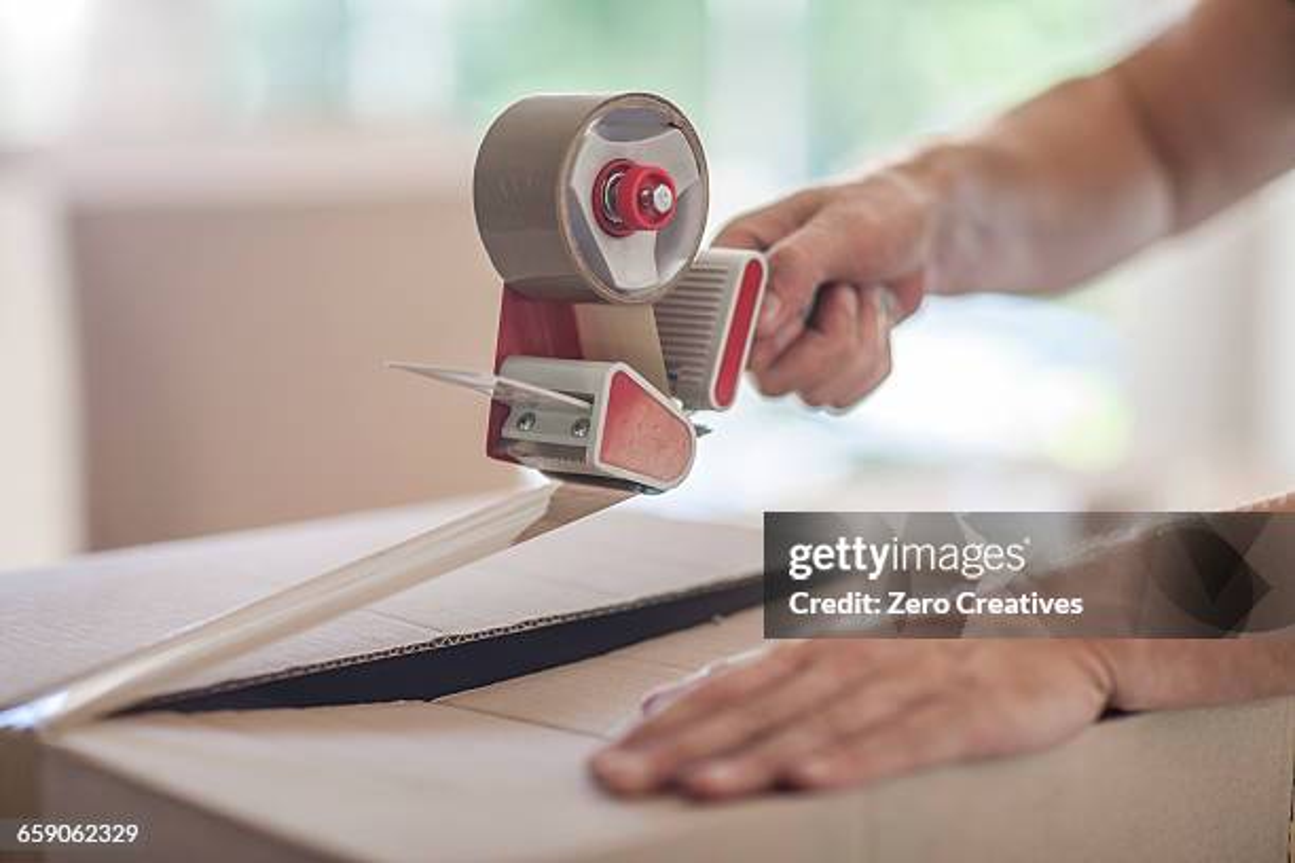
(1) In this picture, how far from the camera is the brown packing tape at x=544, y=197 (m)? No need to be exact. Format: JSON
Solution: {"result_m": 1.3}
(2) Along the viewing direction, how far away is the roll of packing tape at x=591, y=197 (m)? No need to be exact. Format: JSON
Solution: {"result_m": 1.3}
(3) Depth estimate for the tape roller at x=606, y=288, please. I need it in m. No need to be exact. Format: JSON
Solution: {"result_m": 1.3}
(4) the depth at point x=494, y=155 (m)? No need to be exact. Format: JSON
Solution: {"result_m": 1.3}
(5) What distance is point x=1253, y=705 from the camera at (m)? No need to be exact. Format: JSON
Solution: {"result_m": 1.3}
